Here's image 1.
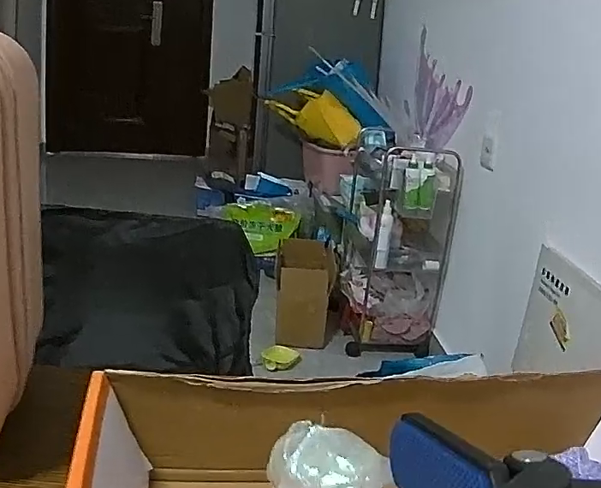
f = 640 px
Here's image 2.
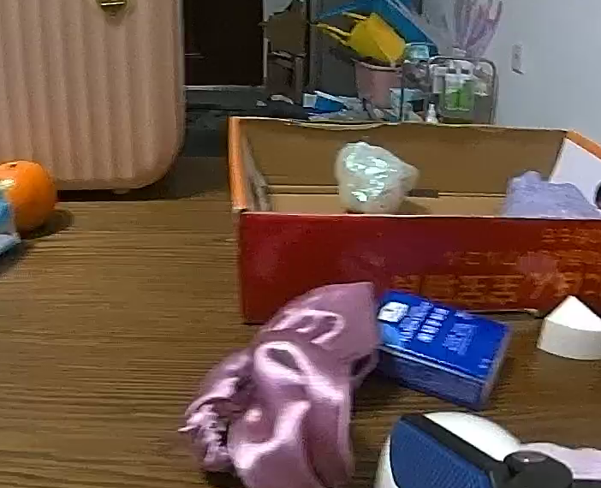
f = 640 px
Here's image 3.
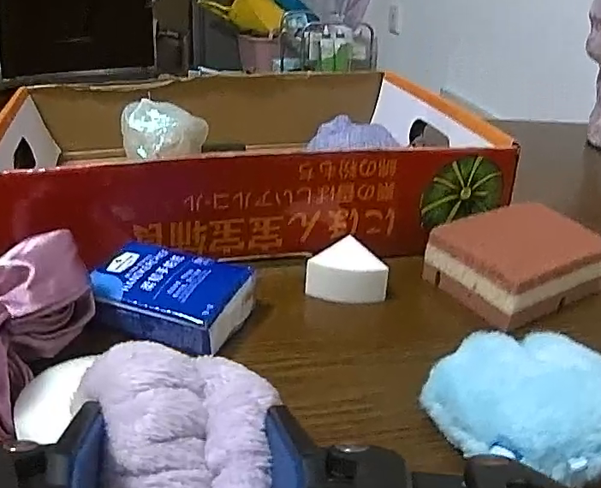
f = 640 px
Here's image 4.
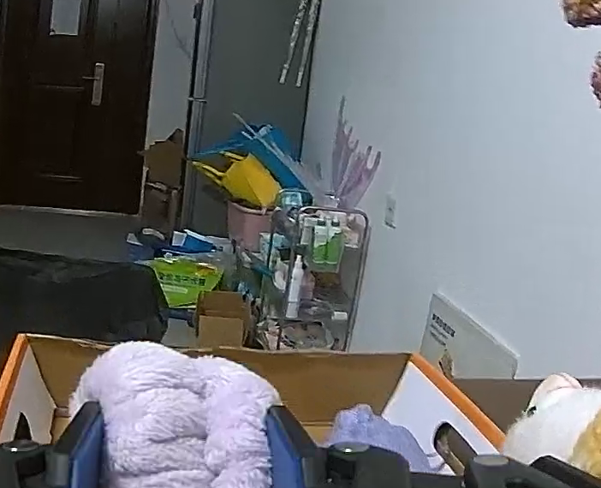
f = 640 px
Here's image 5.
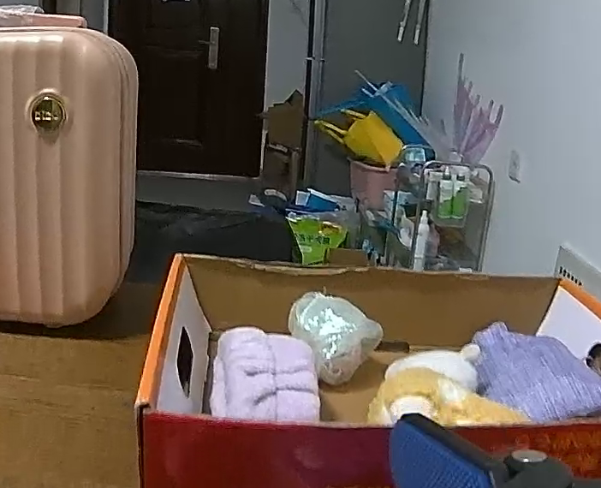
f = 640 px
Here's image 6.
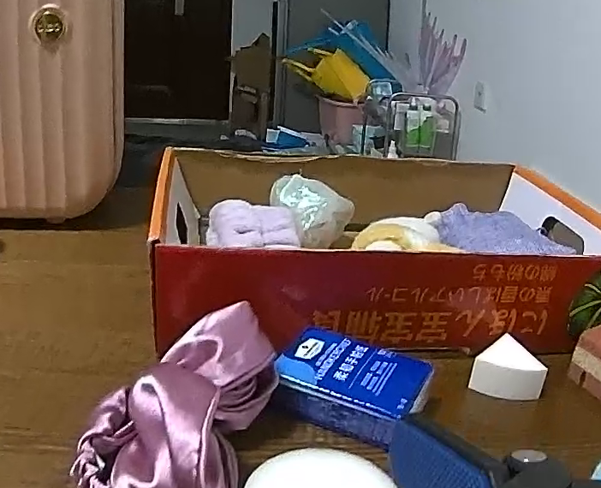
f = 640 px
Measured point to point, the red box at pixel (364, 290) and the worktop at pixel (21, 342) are 0.20 m apart.
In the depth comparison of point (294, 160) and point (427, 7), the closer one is point (294, 160).
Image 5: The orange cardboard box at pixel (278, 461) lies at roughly 0.28 m from the camera.
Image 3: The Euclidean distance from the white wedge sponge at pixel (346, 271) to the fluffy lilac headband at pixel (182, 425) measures 0.21 m.
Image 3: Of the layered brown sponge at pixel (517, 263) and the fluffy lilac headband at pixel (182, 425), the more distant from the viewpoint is the layered brown sponge.
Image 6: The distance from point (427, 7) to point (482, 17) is 0.57 m.
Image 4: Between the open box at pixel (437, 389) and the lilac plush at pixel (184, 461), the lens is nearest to the lilac plush.
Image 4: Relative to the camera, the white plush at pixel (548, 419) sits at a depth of 0.21 m.
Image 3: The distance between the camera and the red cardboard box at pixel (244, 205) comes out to 0.35 m.
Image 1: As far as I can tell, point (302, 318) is 2.06 m from the camera.
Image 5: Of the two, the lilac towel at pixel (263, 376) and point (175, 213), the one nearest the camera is the lilac towel at pixel (263, 376).
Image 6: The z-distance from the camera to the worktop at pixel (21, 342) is 0.35 m.
